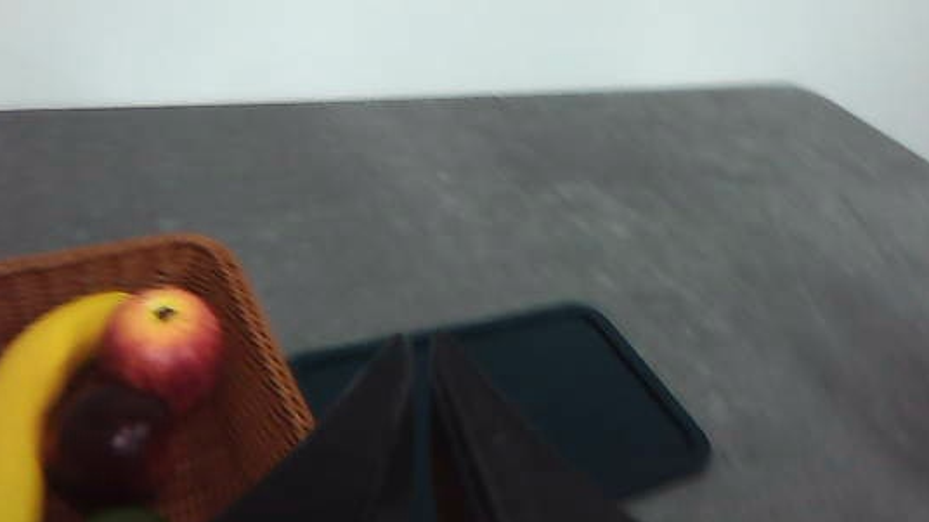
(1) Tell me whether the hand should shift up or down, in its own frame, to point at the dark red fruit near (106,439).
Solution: down
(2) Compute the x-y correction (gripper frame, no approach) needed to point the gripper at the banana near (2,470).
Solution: left: 203 mm, down: 199 mm
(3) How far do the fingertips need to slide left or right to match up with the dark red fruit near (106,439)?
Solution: left: 155 mm
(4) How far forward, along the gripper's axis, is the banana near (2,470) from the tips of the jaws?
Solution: 200 mm
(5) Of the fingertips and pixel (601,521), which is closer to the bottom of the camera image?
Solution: pixel (601,521)
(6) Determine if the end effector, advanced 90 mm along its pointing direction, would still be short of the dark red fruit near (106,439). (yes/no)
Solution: yes
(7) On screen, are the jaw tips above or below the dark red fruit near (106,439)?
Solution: above
